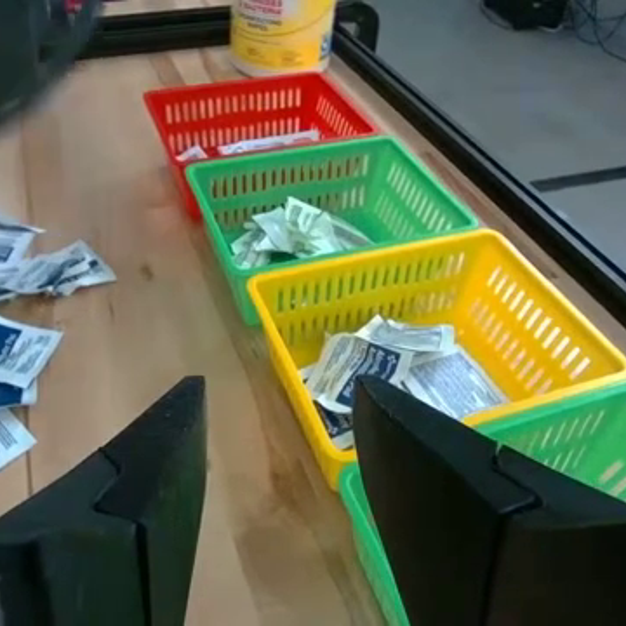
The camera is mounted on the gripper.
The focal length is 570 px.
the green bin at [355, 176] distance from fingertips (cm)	33.1
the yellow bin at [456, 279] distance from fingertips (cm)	26.1
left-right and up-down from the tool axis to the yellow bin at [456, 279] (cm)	right: 11.9, then down: 4.5
